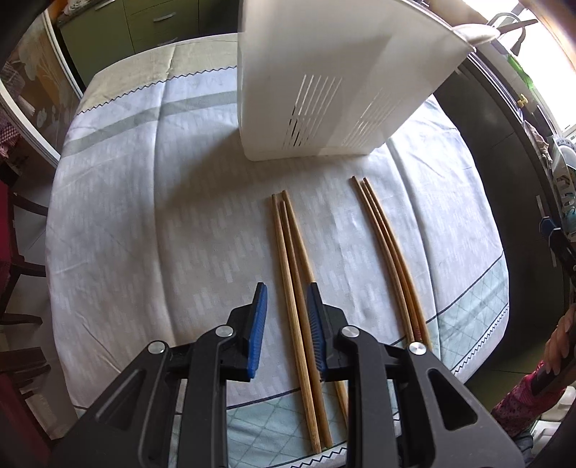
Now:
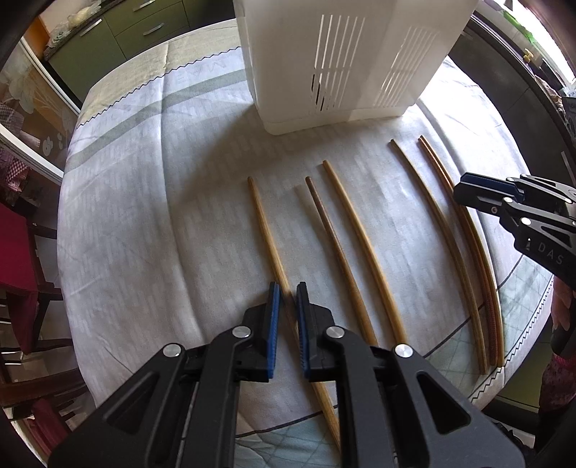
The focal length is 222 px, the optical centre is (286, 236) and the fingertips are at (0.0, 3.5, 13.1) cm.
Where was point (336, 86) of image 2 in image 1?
[309, 128]
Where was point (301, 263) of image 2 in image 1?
[257, 272]
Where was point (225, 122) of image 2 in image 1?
[212, 142]
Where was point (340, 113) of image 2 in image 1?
[310, 149]
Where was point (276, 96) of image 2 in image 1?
[256, 130]
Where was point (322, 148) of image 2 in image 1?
[289, 178]
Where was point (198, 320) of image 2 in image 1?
[169, 309]
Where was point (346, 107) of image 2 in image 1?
[316, 145]
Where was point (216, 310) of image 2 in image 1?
[185, 302]
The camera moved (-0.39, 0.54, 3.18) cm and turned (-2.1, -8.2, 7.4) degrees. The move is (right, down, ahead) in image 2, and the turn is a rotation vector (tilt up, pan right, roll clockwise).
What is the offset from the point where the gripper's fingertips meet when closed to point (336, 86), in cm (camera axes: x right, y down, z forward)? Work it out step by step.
Match in image 1: (309, 128)
Lens distortion: too large to triangulate
Depth ≈ 11.3 cm
Right of the camera ≈ 3.1 cm
Down from the camera ≈ -9.4 cm
From the fingertips = (right, down, depth) - fingertips = (3.1, -9.4, 11.3) - (0.0, 3.5, 13.1) = (3.1, -12.9, -1.8) cm
Is that point where the fingertips would close? no
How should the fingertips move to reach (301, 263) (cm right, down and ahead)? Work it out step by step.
Match in image 1: (257, 272)
Lens distortion: small
Without the rotation = (257, 272) rotated by (2.1, 8.2, -7.4) degrees = (293, 265)
Disparity in x = 293 - 301 = -8 px, too small to triangulate
Depth ≈ 13.4 cm
Right of the camera = (x - centre x) · depth / focal length = (301 - 286) · 13.4 / 222 = 0.9 cm
Down from the camera = (y - centre y) · depth / focal length = (263 - 236) · 13.4 / 222 = 1.6 cm
From the fingertips = (right, down, depth) - fingertips = (0.9, 1.6, 13.4) - (0.0, 3.5, 13.1) = (0.9, -1.9, 0.3) cm
Is that point where the fingertips would close? maybe
